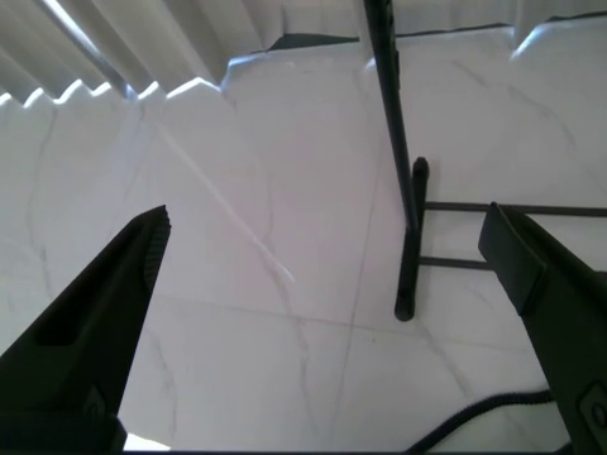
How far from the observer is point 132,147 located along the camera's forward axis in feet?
4.295

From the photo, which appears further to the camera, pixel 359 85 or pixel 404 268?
pixel 359 85

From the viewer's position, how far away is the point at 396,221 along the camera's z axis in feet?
3.169

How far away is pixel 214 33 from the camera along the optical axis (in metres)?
1.283

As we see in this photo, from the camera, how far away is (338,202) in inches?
40.52

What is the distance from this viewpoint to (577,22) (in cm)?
107.1

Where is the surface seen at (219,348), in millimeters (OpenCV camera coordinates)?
(-192, 276, 935)

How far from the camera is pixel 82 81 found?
1.454 m

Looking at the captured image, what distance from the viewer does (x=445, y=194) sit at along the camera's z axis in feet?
3.175

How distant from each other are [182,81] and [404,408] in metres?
1.188

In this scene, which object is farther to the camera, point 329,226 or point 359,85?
point 359,85

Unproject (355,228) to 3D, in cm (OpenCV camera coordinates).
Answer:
(12.5, 0.1, 98.6)

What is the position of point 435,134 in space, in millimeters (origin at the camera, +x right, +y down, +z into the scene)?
(335, -236, 1048)

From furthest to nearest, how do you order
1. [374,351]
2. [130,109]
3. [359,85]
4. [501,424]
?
[130,109] > [359,85] > [374,351] > [501,424]

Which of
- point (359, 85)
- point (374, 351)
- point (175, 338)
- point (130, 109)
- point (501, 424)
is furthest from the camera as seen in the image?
point (130, 109)

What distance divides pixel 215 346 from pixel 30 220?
2.652 feet

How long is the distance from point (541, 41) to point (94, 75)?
1.413m

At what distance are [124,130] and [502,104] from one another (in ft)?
3.750

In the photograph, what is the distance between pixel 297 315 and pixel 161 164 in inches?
25.76

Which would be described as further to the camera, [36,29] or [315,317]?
[36,29]

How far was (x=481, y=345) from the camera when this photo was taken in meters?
0.801

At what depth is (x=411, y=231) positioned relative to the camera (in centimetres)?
90.3

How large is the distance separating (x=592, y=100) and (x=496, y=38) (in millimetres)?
308
